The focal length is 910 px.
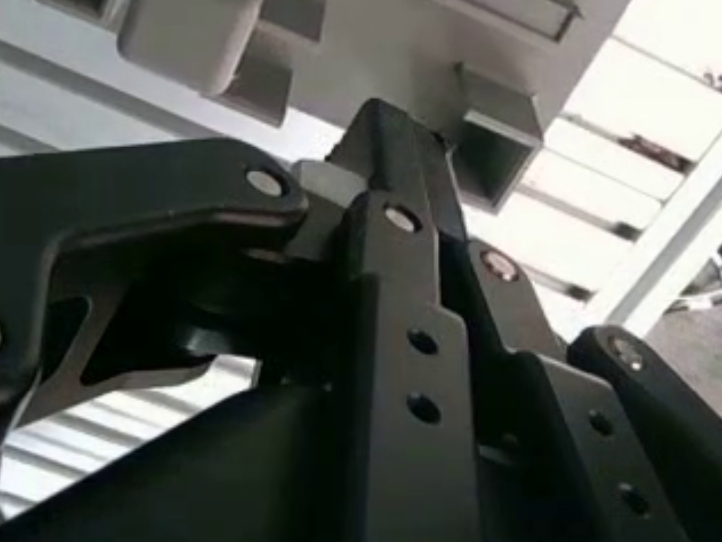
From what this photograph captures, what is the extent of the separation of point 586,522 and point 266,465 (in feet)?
0.097

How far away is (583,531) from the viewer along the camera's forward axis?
0.085m

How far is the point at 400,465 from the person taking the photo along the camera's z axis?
0.258 feet

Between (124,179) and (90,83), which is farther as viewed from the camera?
(90,83)

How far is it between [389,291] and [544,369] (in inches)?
0.78

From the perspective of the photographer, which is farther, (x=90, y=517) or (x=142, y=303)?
(x=142, y=303)

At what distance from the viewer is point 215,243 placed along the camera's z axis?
0.358 feet

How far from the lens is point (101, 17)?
0.313 m

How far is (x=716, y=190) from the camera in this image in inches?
16.04

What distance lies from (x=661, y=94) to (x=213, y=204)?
0.314 meters

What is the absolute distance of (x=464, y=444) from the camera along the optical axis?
86 mm

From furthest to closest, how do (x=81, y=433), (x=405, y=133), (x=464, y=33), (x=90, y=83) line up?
(x=81, y=433), (x=90, y=83), (x=464, y=33), (x=405, y=133)

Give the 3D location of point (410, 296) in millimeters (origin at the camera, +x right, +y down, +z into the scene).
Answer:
(6, 3, 105)

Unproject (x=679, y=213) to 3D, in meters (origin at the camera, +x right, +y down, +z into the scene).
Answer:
(0.143, -0.026, 0.411)

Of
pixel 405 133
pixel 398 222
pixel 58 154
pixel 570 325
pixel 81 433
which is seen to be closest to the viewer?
pixel 58 154

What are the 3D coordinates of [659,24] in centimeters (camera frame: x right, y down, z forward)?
(12.0, -9.9, 36.0)

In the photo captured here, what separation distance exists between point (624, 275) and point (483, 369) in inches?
13.29

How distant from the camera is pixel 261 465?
8.2cm

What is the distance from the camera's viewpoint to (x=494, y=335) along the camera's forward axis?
0.115m

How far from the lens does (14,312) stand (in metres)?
0.078

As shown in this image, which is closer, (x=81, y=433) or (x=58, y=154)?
(x=58, y=154)

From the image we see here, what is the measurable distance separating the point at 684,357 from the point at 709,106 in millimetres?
1222

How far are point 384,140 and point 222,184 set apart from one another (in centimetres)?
5.1
